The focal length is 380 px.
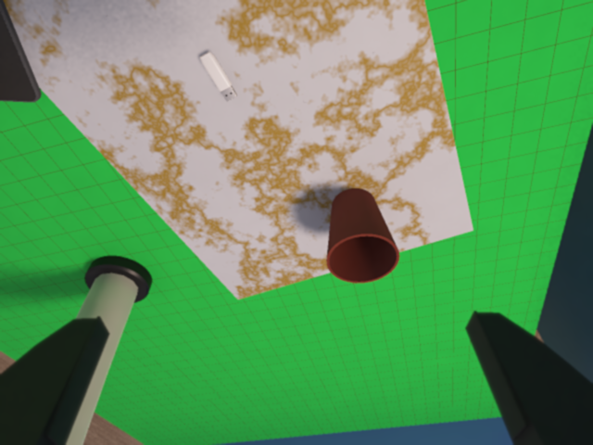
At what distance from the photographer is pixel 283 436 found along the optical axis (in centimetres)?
100.3

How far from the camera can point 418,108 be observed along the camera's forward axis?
0.388 metres

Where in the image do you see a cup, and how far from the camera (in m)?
(360,251), 0.456 m

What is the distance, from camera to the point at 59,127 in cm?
40.4

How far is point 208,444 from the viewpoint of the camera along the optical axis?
104.7 cm

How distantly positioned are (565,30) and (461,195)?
0.190 metres

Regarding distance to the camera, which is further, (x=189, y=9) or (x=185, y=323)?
(x=185, y=323)

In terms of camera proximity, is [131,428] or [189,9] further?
[131,428]

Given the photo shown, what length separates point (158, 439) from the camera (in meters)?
1.024

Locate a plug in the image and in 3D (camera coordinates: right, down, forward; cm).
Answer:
(218,75), at (-7.4, -13.8, 35.8)

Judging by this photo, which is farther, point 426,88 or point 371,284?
point 371,284

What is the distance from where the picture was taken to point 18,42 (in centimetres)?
34.3

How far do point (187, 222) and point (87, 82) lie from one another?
193 mm

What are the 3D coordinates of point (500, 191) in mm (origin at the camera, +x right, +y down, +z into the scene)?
(247, -38, 459)

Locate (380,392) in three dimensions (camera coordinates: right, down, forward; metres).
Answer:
(0.183, 0.370, 0.828)

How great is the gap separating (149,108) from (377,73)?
231mm

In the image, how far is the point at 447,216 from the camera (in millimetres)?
486

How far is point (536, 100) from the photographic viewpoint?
1.255 feet

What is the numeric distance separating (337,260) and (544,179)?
10.31 inches
